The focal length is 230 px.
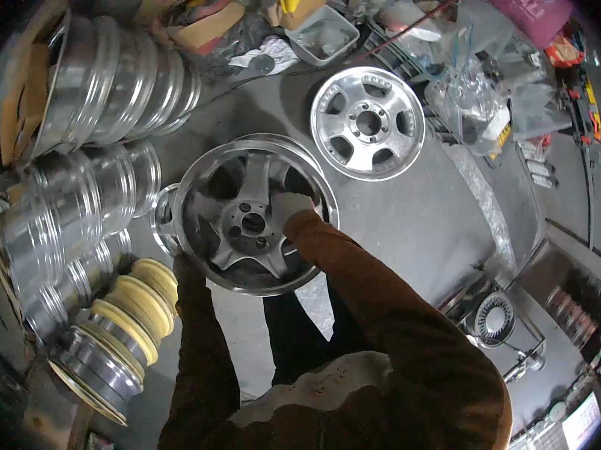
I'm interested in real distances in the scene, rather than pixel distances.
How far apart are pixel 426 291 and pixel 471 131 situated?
0.949 meters

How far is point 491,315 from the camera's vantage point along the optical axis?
0.936m

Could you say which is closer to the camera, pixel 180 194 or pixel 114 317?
pixel 180 194

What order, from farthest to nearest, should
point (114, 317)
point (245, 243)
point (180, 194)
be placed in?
1. point (114, 317)
2. point (245, 243)
3. point (180, 194)

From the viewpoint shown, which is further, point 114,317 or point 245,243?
point 114,317

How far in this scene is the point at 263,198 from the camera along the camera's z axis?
0.500 m

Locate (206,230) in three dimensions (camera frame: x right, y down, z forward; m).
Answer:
(-0.273, 0.015, 0.631)

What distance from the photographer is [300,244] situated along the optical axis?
42.8cm

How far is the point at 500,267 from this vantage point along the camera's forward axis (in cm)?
110.9

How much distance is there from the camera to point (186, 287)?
0.481 meters

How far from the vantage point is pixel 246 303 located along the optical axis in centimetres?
133.5

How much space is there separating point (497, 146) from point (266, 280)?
123.4cm

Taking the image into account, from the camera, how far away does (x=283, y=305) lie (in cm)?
74.1

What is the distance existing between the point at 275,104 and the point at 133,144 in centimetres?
72.2

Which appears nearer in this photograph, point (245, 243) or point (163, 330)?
point (245, 243)

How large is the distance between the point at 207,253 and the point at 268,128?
24.18 inches

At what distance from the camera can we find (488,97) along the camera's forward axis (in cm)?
63.8

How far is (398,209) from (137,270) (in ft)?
4.793

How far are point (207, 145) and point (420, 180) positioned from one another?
41.22 inches

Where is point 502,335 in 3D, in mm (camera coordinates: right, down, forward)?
(1199, 649, 846)

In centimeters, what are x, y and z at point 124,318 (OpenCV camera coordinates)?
(-76.7, 39.9, 71.9)

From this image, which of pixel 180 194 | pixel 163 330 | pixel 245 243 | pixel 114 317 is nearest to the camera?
pixel 180 194

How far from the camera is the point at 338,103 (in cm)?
92.0
